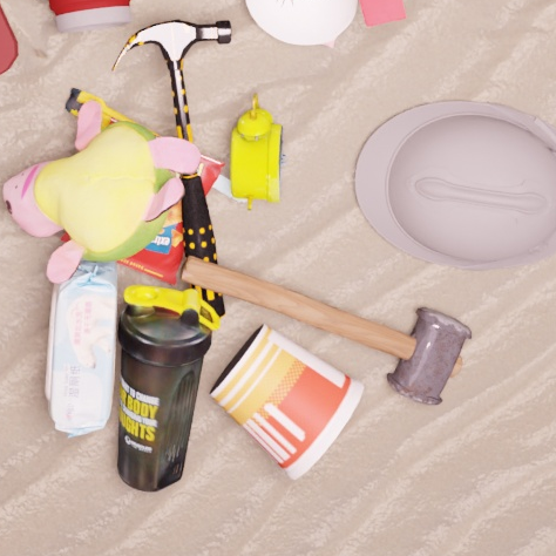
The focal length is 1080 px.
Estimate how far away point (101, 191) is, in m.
1.012
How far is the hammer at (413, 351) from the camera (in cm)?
113.2
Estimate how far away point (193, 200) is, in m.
1.084
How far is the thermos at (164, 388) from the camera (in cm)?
111.1
